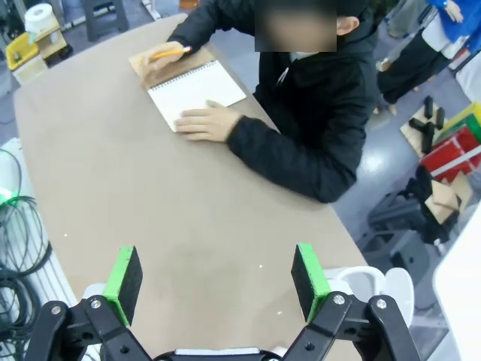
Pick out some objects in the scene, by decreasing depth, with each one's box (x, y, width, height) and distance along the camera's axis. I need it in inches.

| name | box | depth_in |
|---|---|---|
| black plastic part | [436, 108, 10, 22] | 79.3 |
| black plastic part | [424, 96, 10, 24] | 78.3 |
| black plastic part | [409, 117, 17, 16] | 75.6 |
| black plastic part | [422, 122, 13, 32] | 73.9 |
| dark gray stool | [82, 0, 47, 41] | 62.2 |
| brown cardboard piece | [451, 171, 22, 41] | 57.6 |
| dark gray stool | [368, 192, 58, 41] | 55.1 |
| brown cardboard piece | [431, 180, 27, 31] | 47.4 |
| dark gray stool | [357, 229, 72, 56] | 46.7 |
| brown cardboard piece | [425, 195, 28, 29] | 46.1 |
| white tape roll | [25, 4, 31, 30] | 45.6 |
| brown cardboard piece | [129, 47, 86, 42] | 27.1 |
| white spiral notebook | [148, 60, 98, 72] | 25.8 |

